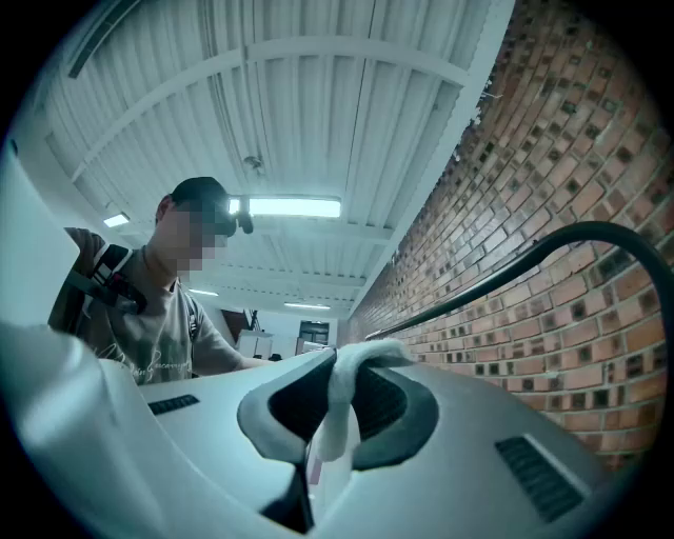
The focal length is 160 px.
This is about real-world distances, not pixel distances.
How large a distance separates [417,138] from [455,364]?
161.6 cm

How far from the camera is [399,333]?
132.3 centimetres

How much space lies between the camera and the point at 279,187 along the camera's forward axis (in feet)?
5.10

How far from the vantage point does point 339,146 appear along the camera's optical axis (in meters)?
1.17

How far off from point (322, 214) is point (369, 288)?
1680mm

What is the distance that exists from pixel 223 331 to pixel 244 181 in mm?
6913

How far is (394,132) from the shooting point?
39.61 inches

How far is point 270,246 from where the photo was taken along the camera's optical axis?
253.6cm

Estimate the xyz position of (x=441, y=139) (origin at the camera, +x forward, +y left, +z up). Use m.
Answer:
(0.802, -0.717, 0.912)

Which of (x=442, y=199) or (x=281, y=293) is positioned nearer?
(x=442, y=199)

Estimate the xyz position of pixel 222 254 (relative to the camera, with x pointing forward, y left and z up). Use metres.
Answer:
(2.807, 2.337, 0.335)

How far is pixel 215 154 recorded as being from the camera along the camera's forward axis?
113.9 cm

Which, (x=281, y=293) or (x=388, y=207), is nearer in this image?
(x=388, y=207)

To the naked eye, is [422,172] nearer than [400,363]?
No

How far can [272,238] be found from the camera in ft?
7.67

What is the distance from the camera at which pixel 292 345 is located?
203.32 inches

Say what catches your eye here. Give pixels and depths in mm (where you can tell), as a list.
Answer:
- rail (507,277)
- pinched cloth (340,405): 82 mm

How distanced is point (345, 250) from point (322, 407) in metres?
2.47
